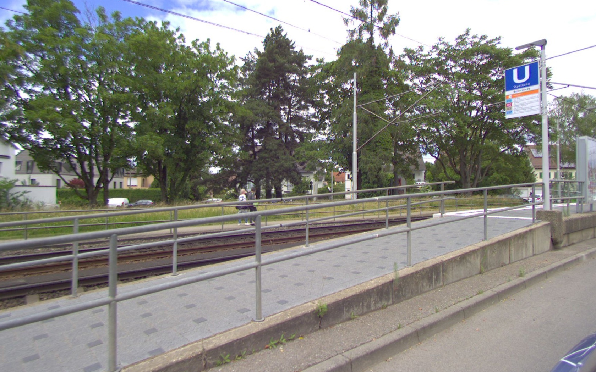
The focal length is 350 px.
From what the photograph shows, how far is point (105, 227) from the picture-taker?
13800mm

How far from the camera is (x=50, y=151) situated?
20.2m

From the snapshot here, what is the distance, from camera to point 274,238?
1149 centimetres

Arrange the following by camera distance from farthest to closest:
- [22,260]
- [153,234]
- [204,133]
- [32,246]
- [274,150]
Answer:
1. [274,150]
2. [204,133]
3. [153,234]
4. [32,246]
5. [22,260]

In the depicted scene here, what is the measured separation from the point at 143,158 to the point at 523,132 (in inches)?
1494

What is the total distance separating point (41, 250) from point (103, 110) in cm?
1215

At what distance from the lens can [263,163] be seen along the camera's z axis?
3204 centimetres

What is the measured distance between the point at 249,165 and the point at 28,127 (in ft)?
60.2

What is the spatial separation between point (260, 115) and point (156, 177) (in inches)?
414

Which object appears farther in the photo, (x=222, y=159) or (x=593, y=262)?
(x=222, y=159)

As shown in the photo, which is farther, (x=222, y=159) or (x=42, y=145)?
(x=222, y=159)

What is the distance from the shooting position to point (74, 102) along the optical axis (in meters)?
18.7

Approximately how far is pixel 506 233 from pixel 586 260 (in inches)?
93.9

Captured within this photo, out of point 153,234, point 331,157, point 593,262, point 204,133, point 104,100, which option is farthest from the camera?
point 331,157

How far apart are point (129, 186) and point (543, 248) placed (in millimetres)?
72427

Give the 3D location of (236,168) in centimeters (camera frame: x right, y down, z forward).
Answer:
(-601, -161, 3450)

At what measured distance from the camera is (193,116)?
2721 cm

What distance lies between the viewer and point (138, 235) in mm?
11560

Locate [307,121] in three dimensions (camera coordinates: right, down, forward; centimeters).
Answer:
(99, -634, 3621)

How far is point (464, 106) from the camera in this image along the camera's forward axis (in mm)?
35989

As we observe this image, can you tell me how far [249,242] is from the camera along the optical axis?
10857mm

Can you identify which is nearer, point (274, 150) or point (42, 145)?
point (42, 145)

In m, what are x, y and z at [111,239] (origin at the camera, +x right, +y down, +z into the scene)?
(-5.72, 1.58, 10.71)
